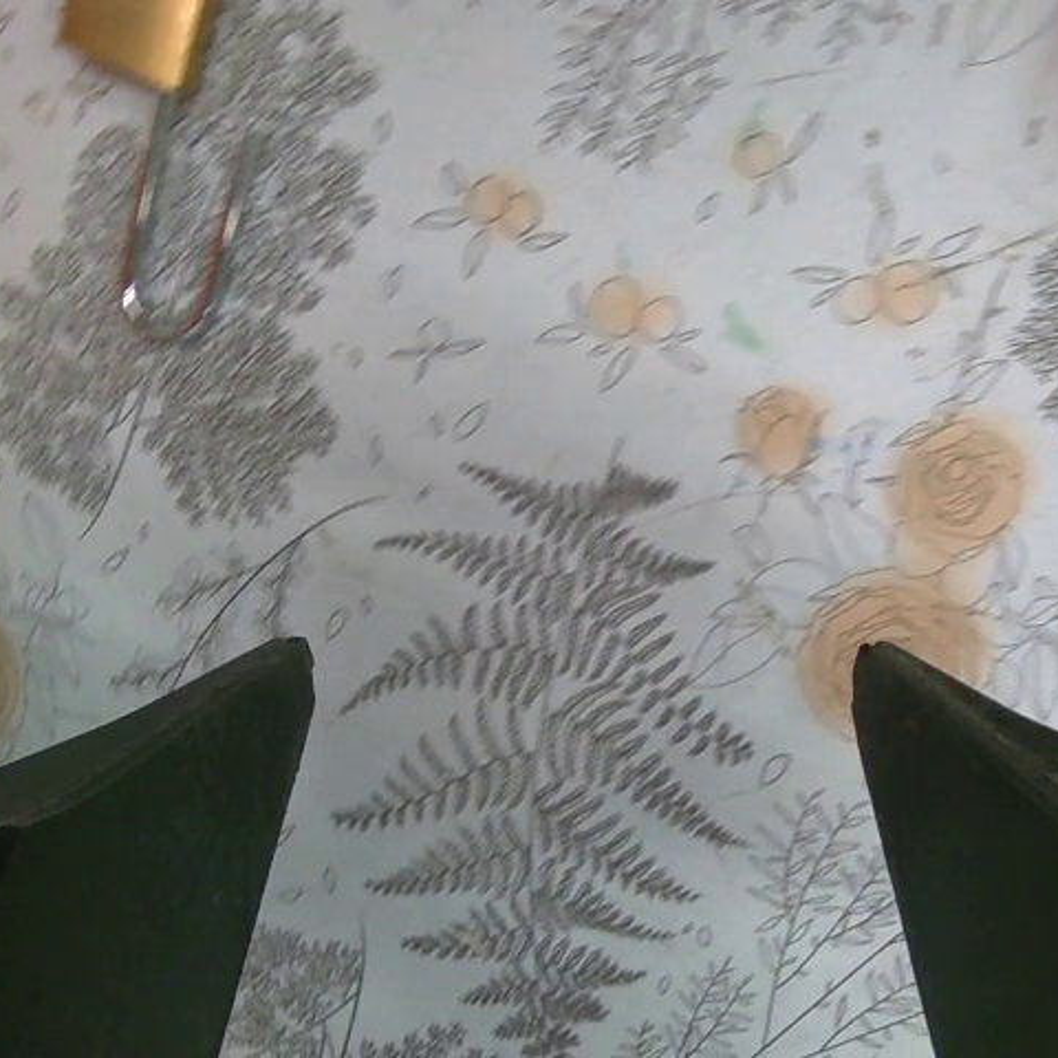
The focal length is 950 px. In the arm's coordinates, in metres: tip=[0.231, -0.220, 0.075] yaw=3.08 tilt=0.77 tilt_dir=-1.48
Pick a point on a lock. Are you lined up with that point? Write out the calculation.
Lock: pixel (142, 49)
Where the gripper would land if lowered straight down: (631, 587)
Gap right in the image ~ -0.103 m
Gap up in the image ~ 0.117 m
Image right, in the arm's axes = (cos(yaw), sin(yaw)) = (cos(3.08), sin(3.08)) = (-0.998, 0.062)
Image up, in the arm's axes = (-sin(yaw), cos(yaw)) = (-0.062, -0.998)
Move = gap right * image right + gap up * image up = -0.103 * (-0.998, 0.062) + 0.117 * (-0.062, -0.998) = (0.096, -0.123) m
New position = tip + move = (0.231, -0.220) + (0.096, -0.123) = (0.327, -0.343) m
Distance to move = sqrt(0.096**2 + (-0.123)**2) = 0.156 m
Lined up (within 0.02 m)? 0.156 >= 0.02, so no
